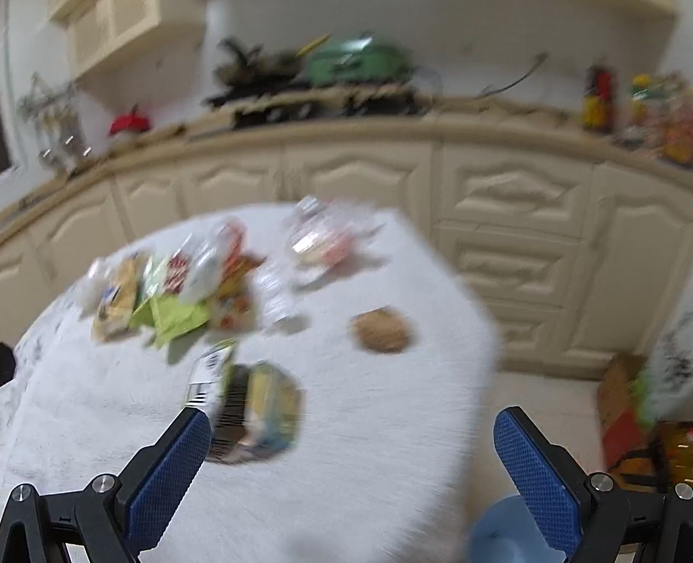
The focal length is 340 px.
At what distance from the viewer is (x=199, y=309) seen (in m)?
0.275

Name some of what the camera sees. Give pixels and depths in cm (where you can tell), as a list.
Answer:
- crushed carton (258, 412): 18.1 cm
- light blue bin (507, 556): 51.8 cm
- bag (678, 445)

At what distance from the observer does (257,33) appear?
1152 mm

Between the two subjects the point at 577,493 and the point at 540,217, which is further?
the point at 540,217

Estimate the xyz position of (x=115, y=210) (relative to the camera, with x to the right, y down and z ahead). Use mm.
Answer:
(-919, -304, 1126)

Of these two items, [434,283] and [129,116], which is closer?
[434,283]

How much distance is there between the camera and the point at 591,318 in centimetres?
81.4

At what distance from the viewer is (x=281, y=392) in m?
0.203

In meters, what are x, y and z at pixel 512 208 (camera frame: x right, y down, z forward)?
(0.396, -0.181, 0.744)

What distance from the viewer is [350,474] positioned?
0.157 metres

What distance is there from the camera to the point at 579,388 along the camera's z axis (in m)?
0.935

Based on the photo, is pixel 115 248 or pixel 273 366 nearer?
pixel 273 366

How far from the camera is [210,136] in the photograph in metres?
0.908

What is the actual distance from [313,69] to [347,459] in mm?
934

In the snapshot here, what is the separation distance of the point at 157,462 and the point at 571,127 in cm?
116.8

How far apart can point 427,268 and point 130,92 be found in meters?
1.996

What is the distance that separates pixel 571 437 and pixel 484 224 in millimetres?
697

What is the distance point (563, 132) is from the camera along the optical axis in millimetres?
676
